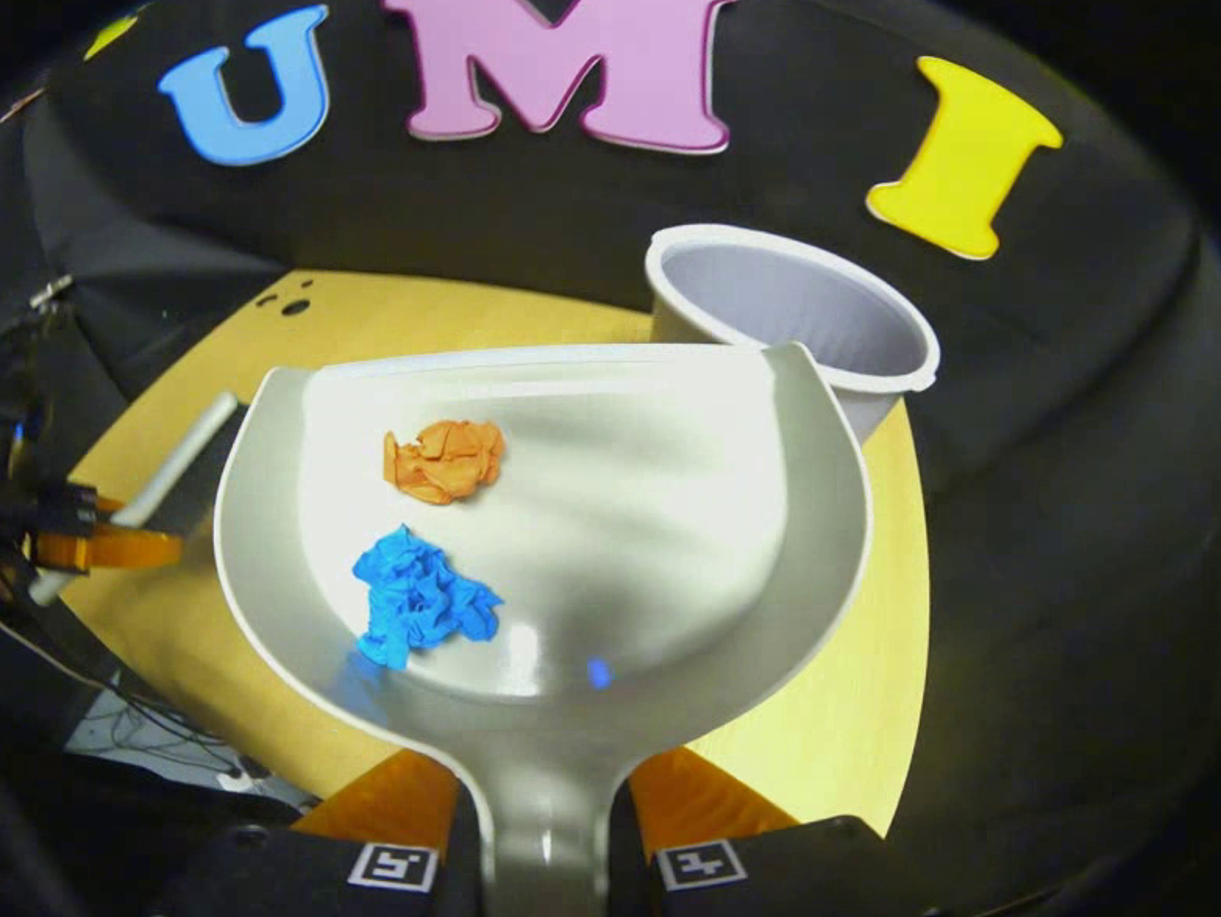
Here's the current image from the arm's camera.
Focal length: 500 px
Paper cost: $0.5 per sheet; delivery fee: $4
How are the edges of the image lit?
Dark, with shadowed corners
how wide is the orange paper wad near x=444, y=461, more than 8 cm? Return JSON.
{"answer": false}
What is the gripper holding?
The gripper is holding a dustpan by its handle.
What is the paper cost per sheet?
The paper costs $0.5 per sheet.
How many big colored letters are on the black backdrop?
There are three big colored letters.
